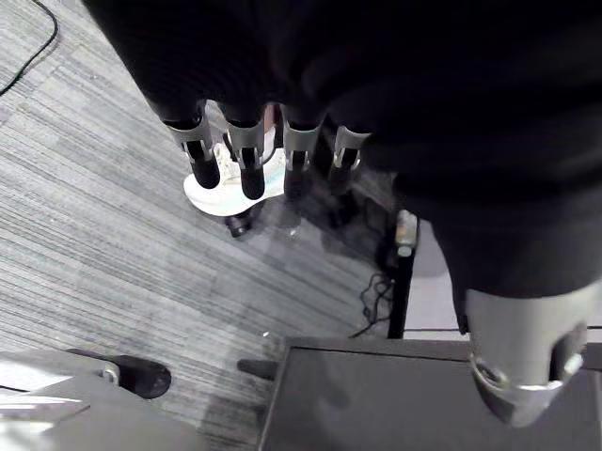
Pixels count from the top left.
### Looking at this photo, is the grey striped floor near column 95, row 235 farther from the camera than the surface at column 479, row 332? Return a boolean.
true

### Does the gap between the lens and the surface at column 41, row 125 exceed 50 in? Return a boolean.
false

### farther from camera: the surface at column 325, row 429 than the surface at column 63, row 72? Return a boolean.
false

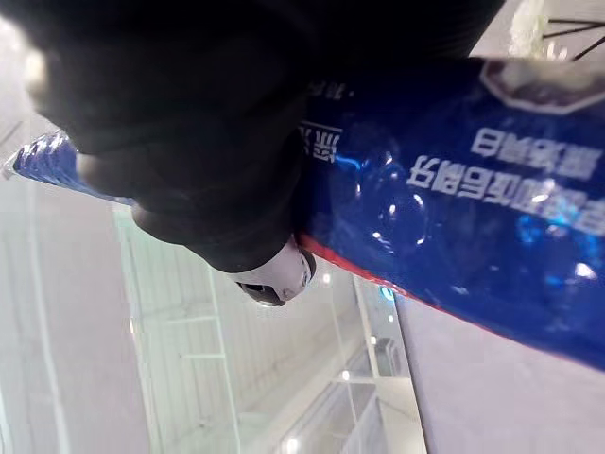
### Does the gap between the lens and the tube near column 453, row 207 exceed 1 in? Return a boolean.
true

